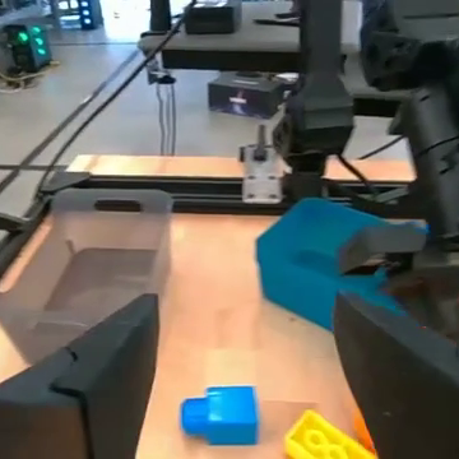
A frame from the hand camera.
the depth at the small blue block near [219, 415]? (Unit: inches) Leave out the unit. 12.0
